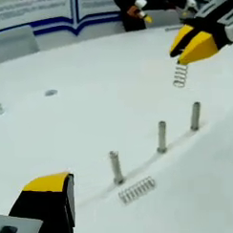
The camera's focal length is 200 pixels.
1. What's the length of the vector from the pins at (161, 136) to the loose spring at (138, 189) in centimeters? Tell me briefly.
Around 9.3 centimeters, point to point.
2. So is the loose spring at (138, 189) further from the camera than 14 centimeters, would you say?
Yes
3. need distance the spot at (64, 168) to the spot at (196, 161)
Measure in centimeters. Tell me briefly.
That's roughly 21.1 centimeters.
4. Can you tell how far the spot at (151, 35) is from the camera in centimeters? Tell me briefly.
Estimated at 117.5 centimeters.
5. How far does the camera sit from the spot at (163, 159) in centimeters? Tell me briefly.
I'd estimate 31.6 centimeters.
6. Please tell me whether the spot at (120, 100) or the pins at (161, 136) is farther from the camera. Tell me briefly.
The spot at (120, 100), I'd say.
